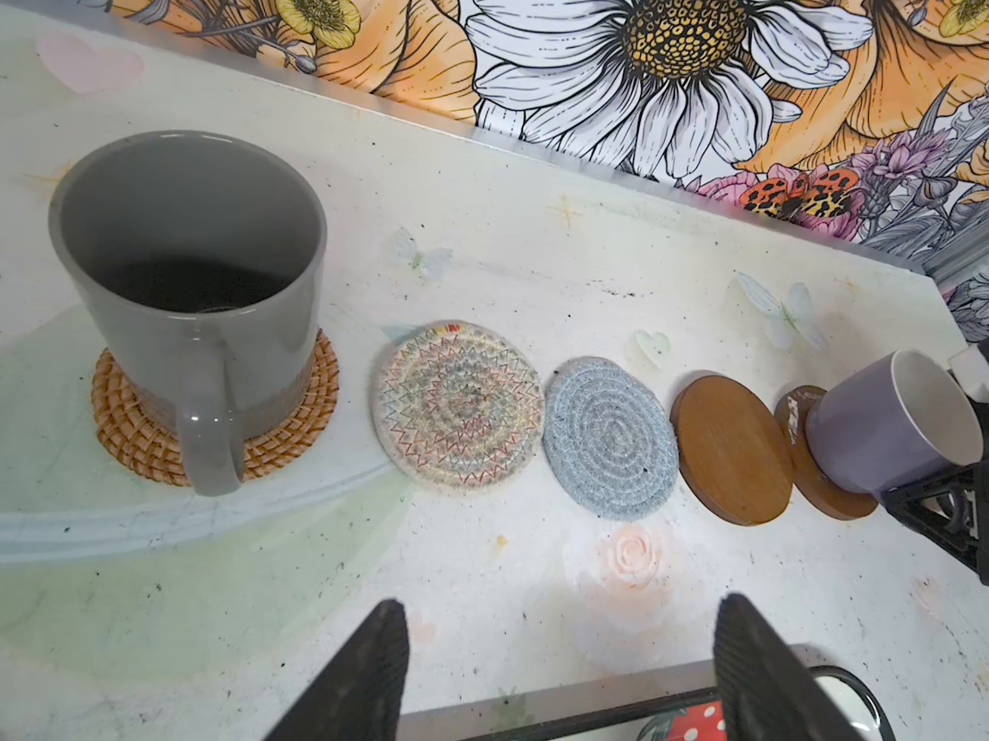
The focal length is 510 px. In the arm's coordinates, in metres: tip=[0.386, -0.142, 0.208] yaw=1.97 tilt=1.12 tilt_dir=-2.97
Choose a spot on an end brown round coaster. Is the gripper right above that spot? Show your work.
End brown round coaster: at (828, 494)
Going straight down, the gripper lands at: (387, 687)
Offset right in the picture ≈ 0.322 m
Offset up in the picture ≈ 0.125 m
Picture right, in the arm's axes = (cos(yaw), sin(yaw)) = (cos(1.97), sin(1.97)) = (-0.389, 0.921)
Picture up, in the arm's axes = (-sin(yaw), cos(yaw)) = (-0.921, -0.389)
Move = offset right × picture right + offset up × picture up = 0.322 × (-0.389, 0.921) + 0.125 × (-0.921, -0.389) = (-0.240, 0.248) m
Goal = tip + move = (0.386, -0.142) + (-0.240, 0.248) = (0.146, 0.106) m
Distance to move = √((-0.240)² + 0.248²) = 0.345 m
Lined up (within 0.02 m)? 0.345 ≥ 0.02, so no
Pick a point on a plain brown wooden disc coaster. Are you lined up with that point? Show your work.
Plain brown wooden disc coaster: at (733, 452)
Going straight down, the gripper lands at: (387, 687)
Offset right in the picture ≈ 0.227 m
Offset up in the picture ≈ 0.142 m
Picture right, in the arm's axes = (cos(yaw), sin(yaw)) = (cos(1.97), sin(1.97)) = (-0.389, 0.921)
Picture up, in the arm's axes = (-sin(yaw), cos(yaw)) = (-0.921, -0.389)
Move = offset right × picture right + offset up × picture up = 0.227 × (-0.389, 0.921) + 0.142 × (-0.921, -0.389) = (-0.219, 0.154) m
Goal = tip + move = (0.386, -0.142) + (-0.219, 0.154) = (0.167, 0.012) m
Distance to move = √((-0.219)² + 0.154²) = 0.268 m
Lined up (within 0.02 m)? 0.268 ≥ 0.02, so no
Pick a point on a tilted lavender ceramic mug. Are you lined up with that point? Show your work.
Tilted lavender ceramic mug: at (879, 428)
Going straight down, the gripper lands at: (387, 687)
Offset right in the picture ≈ 0.306 m
Offset up in the picture ≈ 0.147 m
Picture right, in the arm's axes = (cos(yaw), sin(yaw)) = (cos(1.97), sin(1.97)) = (-0.389, 0.921)
Picture up, in the arm's axes = (-sin(yaw), cos(yaw)) = (-0.921, -0.389)
Move = offset right × picture right + offset up × picture up = 0.306 × (-0.389, 0.921) + 0.147 × (-0.921, -0.389) = (-0.254, 0.225) m
Goal = tip + move = (0.386, -0.142) + (-0.254, 0.225) = (0.132, 0.083) m
Distance to move = √((-0.254)² + 0.225²) = 0.339 m
Lined up (within 0.02 m)? 0.339 ≥ 0.02, so no
